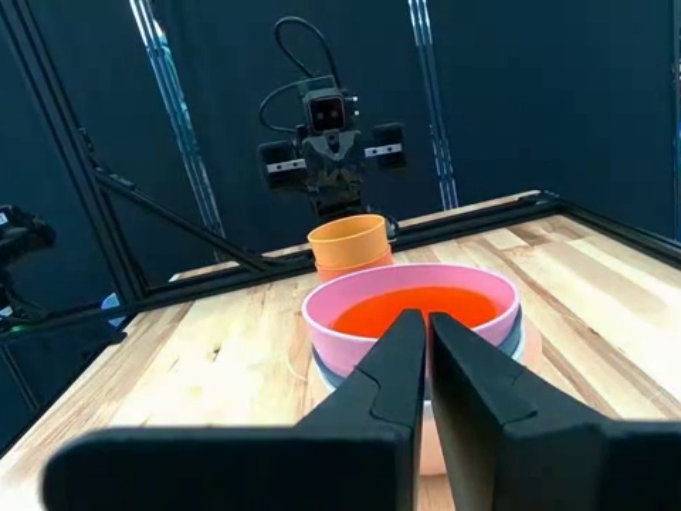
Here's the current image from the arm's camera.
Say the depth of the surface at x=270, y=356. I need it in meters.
about 0.5 m

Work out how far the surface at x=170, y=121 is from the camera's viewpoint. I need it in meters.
about 1.3 m

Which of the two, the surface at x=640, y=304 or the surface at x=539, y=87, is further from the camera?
the surface at x=539, y=87

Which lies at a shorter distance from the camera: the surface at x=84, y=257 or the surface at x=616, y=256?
the surface at x=616, y=256

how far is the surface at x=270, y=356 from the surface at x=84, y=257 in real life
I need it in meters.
about 1.1 m

